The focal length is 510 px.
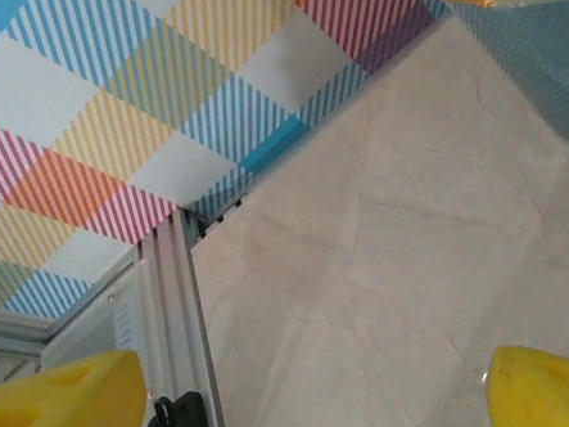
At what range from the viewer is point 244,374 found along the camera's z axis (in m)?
0.444

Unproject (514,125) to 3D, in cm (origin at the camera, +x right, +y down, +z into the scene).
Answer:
(16.5, -6.3, 35.1)

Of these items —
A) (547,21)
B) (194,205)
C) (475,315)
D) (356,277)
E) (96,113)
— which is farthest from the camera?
(194,205)

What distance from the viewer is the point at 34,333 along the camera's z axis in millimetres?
693

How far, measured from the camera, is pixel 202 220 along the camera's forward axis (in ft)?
2.007

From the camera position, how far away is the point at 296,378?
15.96 inches

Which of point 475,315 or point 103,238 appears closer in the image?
point 475,315

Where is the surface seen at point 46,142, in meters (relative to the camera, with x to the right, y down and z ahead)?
(-0.227, -0.069, 0.488)

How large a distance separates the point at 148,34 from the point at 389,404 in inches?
13.85

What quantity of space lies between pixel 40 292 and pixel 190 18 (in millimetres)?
416

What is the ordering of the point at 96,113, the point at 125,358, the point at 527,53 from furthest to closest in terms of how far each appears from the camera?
the point at 96,113
the point at 527,53
the point at 125,358

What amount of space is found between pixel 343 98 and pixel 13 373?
58.2 cm

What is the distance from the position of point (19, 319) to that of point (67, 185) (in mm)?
248

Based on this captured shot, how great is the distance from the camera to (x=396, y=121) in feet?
1.397

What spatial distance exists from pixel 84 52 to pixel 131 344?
31.3cm

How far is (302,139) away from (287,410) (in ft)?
0.915

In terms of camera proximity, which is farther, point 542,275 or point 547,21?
point 542,275

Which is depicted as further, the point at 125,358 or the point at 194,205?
the point at 194,205

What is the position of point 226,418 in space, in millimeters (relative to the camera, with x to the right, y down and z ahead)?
(-49, 174, 441)

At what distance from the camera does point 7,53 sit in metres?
0.414

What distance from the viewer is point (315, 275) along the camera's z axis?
428mm

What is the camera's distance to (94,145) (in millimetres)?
506

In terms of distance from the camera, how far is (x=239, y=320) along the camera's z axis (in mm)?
471
